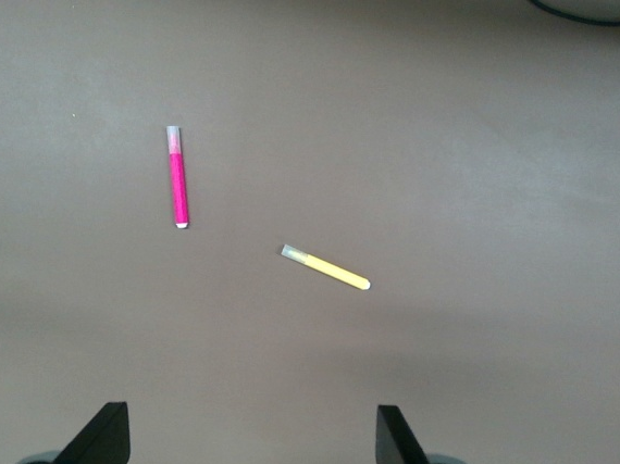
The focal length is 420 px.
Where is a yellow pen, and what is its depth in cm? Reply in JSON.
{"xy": [320, 265], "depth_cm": 58.5}
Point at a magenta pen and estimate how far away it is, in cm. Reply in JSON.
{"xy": [172, 130], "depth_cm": 55.1}
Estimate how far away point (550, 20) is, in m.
0.555
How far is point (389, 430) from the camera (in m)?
0.130
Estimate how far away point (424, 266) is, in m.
0.595
